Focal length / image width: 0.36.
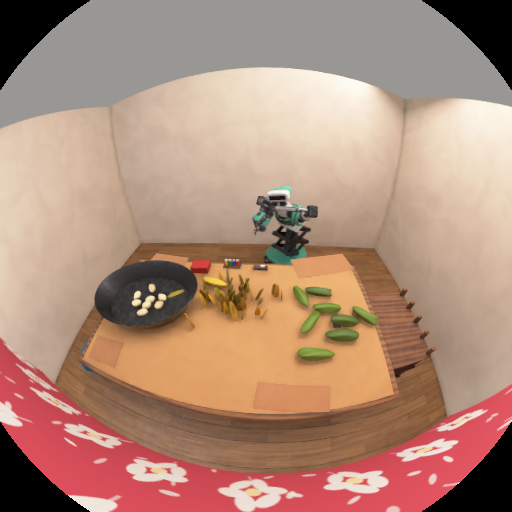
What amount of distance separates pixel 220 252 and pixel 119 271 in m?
1.704

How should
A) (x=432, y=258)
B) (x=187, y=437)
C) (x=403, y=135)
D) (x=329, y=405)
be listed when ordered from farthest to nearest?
(x=403, y=135), (x=432, y=258), (x=187, y=437), (x=329, y=405)

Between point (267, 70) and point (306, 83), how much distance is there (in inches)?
19.44

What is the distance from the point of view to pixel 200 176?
230.9 centimetres

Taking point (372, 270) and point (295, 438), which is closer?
point (295, 438)

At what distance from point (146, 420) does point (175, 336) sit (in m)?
1.050

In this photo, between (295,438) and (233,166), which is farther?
(233,166)

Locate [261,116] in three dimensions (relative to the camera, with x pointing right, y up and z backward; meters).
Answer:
(0.067, 1.696, -1.786)

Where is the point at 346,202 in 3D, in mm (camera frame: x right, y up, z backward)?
(1328, 785, -2395)

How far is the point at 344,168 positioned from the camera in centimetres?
209.5

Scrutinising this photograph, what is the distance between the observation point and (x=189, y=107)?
1700 mm

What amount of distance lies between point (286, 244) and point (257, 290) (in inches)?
44.90

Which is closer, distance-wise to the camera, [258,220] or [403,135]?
[258,220]

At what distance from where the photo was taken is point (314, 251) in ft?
9.122

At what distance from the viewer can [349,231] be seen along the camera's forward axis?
2683mm

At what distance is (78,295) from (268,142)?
125.26 inches

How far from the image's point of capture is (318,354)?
0.785 m

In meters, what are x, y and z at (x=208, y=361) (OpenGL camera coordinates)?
(-0.246, -0.546, -0.821)

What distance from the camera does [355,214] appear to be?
2493 mm

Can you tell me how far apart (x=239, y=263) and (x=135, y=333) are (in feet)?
3.028

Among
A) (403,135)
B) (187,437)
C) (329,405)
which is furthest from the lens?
(403,135)

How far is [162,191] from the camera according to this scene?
2449 millimetres

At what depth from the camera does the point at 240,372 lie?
0.780 metres
